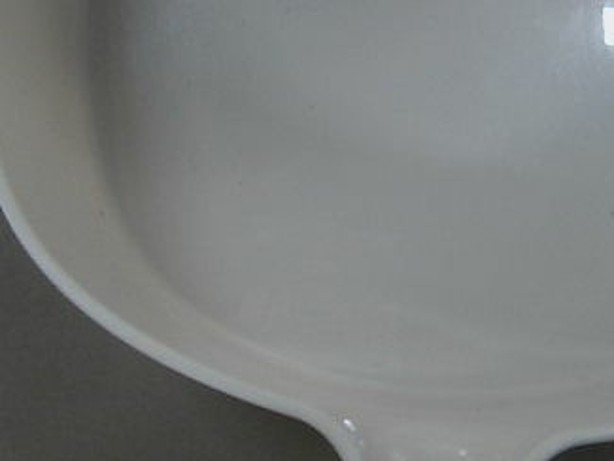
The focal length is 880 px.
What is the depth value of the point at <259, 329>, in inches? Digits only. 8.9
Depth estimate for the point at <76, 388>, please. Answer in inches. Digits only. 9.0
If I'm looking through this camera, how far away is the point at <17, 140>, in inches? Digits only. 8.4
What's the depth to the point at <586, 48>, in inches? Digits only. 9.5
